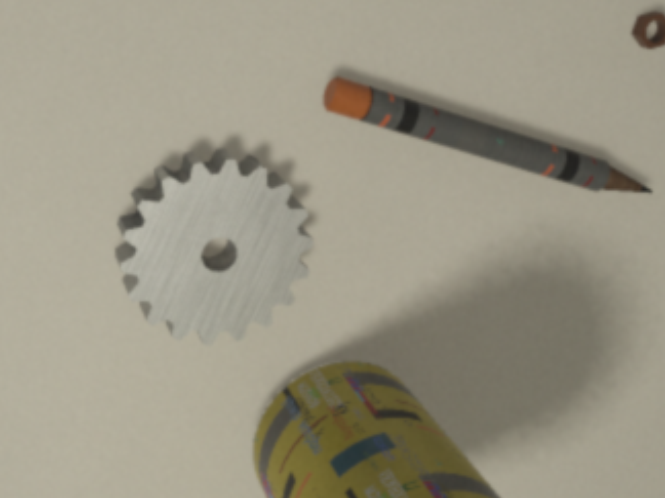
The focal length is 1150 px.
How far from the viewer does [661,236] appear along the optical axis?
36.7 cm

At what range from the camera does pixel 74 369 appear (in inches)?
12.57

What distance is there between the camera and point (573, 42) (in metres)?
0.334

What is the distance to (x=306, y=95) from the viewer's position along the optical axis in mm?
314

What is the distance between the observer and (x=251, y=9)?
30.1 centimetres

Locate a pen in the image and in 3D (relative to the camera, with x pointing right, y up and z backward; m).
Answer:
(473, 136), at (0.039, 0.032, -0.323)

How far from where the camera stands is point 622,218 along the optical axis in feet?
1.180

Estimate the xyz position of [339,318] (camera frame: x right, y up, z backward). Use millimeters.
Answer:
(2, -21, -340)

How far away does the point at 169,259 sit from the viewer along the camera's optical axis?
304mm

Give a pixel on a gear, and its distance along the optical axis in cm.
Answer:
(202, 218), 30.3 cm

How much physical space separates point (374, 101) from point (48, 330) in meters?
0.109

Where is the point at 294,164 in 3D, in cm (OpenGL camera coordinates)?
(-1.1, 2.4, -31.9)

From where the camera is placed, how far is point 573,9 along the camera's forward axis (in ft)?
1.085

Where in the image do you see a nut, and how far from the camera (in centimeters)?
(657, 35), 34.0 centimeters
